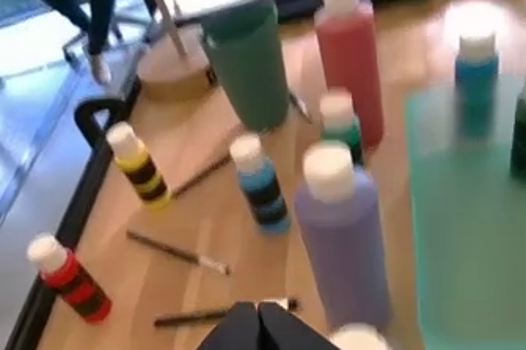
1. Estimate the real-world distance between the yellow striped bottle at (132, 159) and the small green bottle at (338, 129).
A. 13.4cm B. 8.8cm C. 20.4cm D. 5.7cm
C.
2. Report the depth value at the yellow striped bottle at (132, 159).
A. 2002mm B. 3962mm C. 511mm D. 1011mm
C.
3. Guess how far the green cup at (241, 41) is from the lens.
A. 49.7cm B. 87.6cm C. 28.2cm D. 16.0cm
A.
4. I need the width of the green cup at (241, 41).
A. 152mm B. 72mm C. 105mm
B.
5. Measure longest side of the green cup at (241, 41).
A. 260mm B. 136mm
B.
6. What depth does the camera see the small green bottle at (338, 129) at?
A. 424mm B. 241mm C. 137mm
A.
